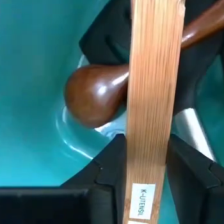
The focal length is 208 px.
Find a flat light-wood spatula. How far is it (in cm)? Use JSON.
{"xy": [151, 89], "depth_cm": 8.8}
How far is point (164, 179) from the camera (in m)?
0.101
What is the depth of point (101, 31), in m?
0.192
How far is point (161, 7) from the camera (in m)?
0.079
